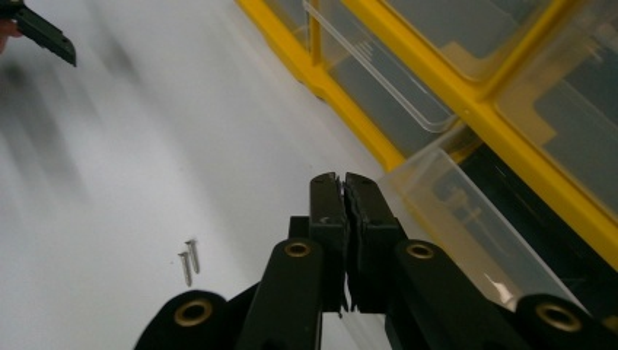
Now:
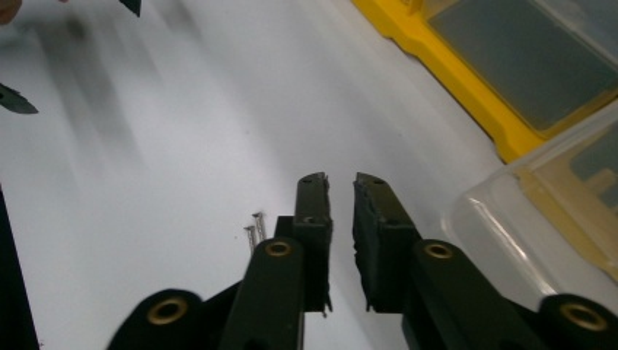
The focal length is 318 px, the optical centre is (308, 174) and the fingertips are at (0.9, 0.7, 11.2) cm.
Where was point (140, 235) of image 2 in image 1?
[86, 267]
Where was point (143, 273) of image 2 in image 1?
[89, 301]
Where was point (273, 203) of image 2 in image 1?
[204, 230]
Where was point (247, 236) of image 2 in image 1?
[181, 262]
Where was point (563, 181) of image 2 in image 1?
[426, 201]
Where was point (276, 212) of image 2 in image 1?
[208, 238]
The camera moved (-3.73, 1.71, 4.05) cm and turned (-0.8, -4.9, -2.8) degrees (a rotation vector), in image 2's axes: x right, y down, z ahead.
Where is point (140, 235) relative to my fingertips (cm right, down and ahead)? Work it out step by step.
In image 1: (86, 267)
Lens distortion: small, but there's too little parallax to triangulate reliably
Estimated depth ≈ 20.7 cm
Right of the camera = (x − centre x) × depth ÷ focal length = (140 − 308) × 20.7 ÷ 318 = -10.9 cm
Down from the camera = (y − centre y) × depth ÷ focal length = (235 − 174) × 20.7 ÷ 318 = 4.0 cm
From the fingertips = (right, down, depth) − fingertips = (-10.9, 4.0, 20.7) − (0.9, 0.7, 11.2) = (-11.8, 3.3, 9.5) cm
Between the fingers? no
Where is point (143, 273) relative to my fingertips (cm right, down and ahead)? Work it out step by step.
In image 1: (89, 301)
Lens distortion: small, but there's too little parallax to triangulate reliably
Estimated depth ≈ 19.9 cm
Right of the camera = (x − centre x) × depth ÷ focal length = (143 − 308) × 19.9 ÷ 318 = -10.3 cm
Down from the camera = (y − centre y) × depth ÷ focal length = (273 − 174) × 19.9 ÷ 318 = 6.2 cm
From the fingertips = (right, down, depth) − fingertips = (-10.3, 6.2, 19.9) − (0.9, 0.7, 11.2) = (-11.2, 5.5, 8.7) cm
Between the fingers? no
